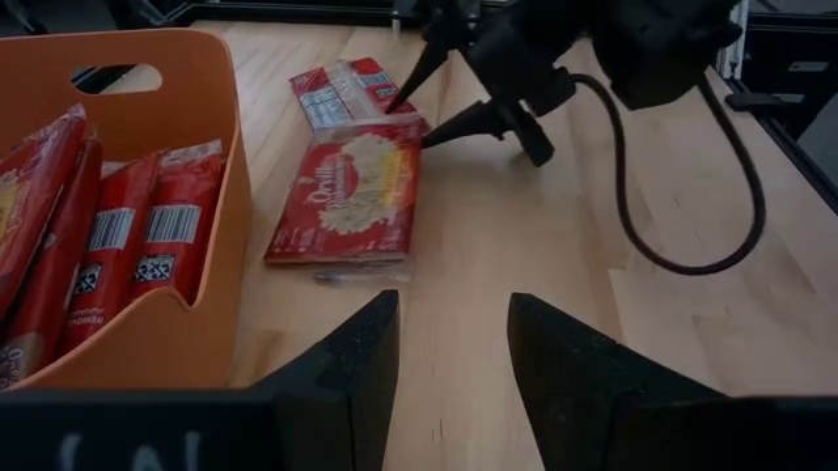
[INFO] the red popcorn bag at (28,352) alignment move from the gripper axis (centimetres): left: 17.8, down: 5.1
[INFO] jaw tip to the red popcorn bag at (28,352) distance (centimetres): 19.3
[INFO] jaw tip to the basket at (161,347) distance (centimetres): 13.4
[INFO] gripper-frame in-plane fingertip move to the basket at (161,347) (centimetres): left: 11.6, down: 4.4
